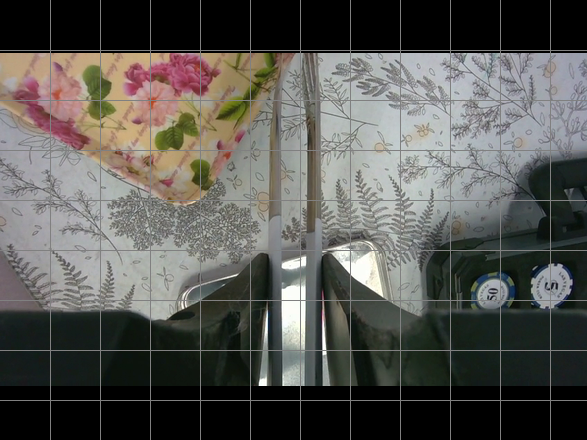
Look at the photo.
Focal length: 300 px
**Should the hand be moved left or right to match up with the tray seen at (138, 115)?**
left

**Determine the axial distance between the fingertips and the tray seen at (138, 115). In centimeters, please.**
12.5

